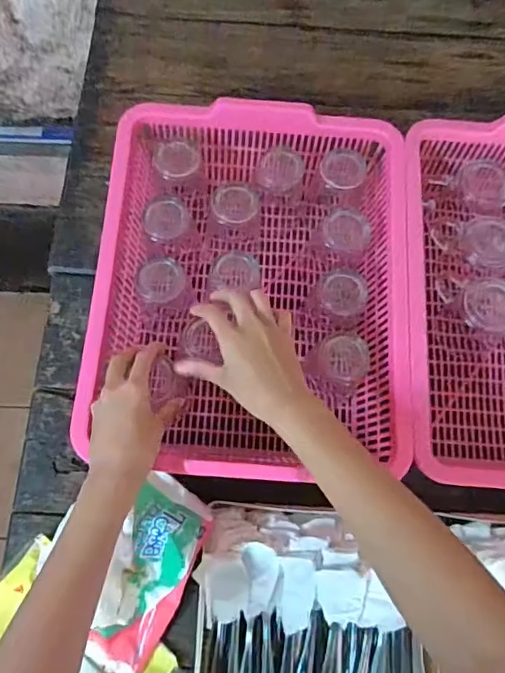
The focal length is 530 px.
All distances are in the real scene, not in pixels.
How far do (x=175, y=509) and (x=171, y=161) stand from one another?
14.18 inches

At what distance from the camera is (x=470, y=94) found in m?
0.745

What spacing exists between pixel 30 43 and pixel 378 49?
0.703 metres

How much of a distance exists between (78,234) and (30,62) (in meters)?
0.670

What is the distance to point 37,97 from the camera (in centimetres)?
118.6

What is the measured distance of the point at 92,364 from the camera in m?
0.501

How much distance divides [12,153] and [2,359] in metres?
0.516

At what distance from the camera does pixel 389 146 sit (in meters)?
0.579

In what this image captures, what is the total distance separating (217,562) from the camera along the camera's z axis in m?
0.480

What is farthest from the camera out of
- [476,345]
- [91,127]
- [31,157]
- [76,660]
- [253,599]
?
[31,157]

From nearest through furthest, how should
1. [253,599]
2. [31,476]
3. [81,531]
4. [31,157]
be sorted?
[81,531] → [253,599] → [31,476] → [31,157]

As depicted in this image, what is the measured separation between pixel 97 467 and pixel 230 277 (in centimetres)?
22.6

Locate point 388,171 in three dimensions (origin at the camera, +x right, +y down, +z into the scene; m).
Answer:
(0.146, -0.178, 0.578)

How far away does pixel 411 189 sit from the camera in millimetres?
565

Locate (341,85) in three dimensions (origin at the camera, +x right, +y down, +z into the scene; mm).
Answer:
(124, -352, 752)

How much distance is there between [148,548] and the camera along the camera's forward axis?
505mm

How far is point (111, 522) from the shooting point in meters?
0.408

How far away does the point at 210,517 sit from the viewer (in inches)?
19.54

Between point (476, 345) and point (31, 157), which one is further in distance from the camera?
point (31, 157)

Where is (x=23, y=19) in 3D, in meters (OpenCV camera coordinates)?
(-0.430, -0.596, 0.986)

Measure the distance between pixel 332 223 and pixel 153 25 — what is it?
16.69 inches

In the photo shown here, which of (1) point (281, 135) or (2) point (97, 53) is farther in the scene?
(2) point (97, 53)

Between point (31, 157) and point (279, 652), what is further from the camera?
point (31, 157)
